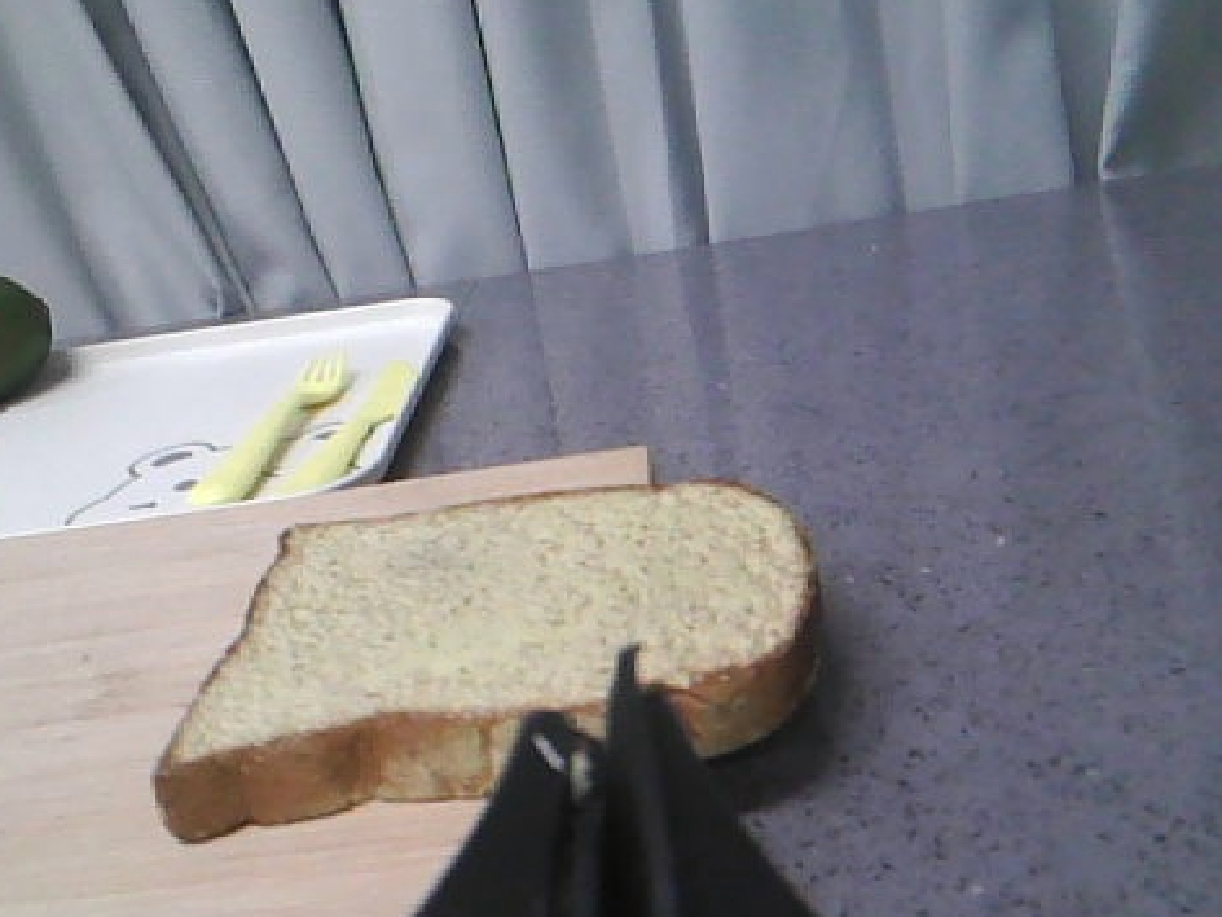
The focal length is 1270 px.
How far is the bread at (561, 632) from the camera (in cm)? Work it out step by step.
Real span ≈ 13.9 cm
Opposite edges: (200, 691), (816, 592)
Span in the image = √((816 - 200)² + (691 - 592)²) = 624 px
Distance from the camera = focal length · real span / span in the image = 1270 · 13.9 / 624 = 28.3 cm
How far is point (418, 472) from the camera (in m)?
0.489
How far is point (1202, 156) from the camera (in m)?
0.739
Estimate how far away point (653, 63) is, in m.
0.725
